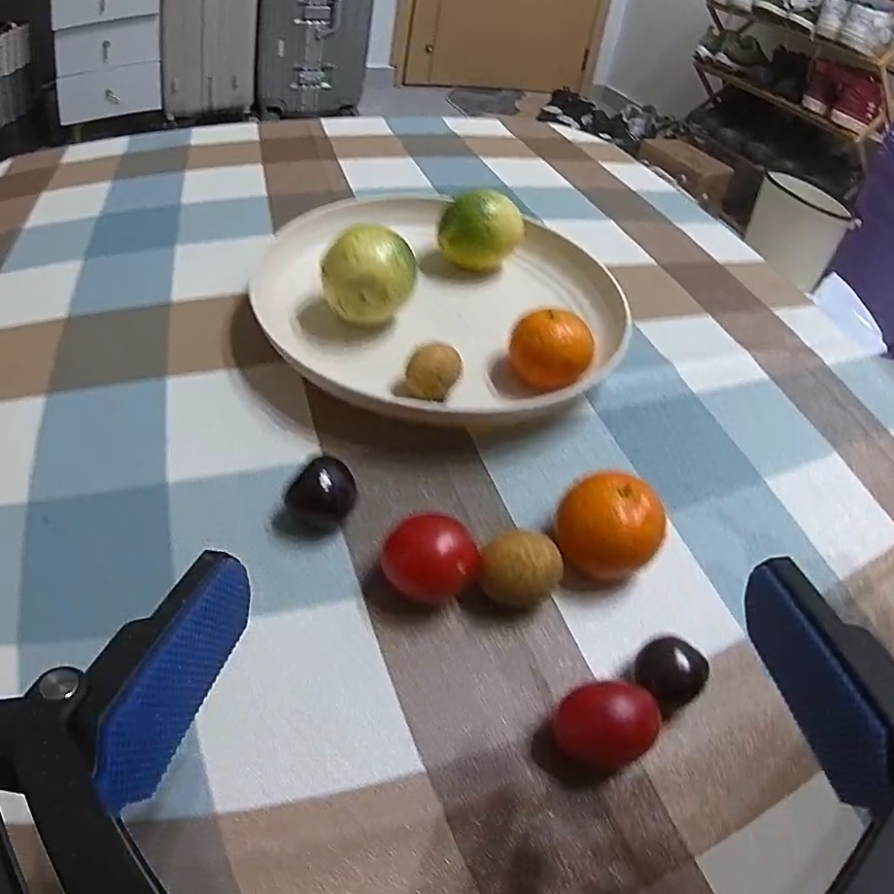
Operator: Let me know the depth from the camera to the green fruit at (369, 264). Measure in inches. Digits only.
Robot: 10.7
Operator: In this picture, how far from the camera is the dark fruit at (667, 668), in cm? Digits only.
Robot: 17.2
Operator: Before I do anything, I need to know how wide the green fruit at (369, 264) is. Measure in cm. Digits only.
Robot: 4.5
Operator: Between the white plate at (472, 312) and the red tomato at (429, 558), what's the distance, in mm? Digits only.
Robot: 172
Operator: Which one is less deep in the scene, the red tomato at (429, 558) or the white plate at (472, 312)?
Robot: red tomato
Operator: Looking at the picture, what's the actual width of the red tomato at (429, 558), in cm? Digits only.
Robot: 3.0
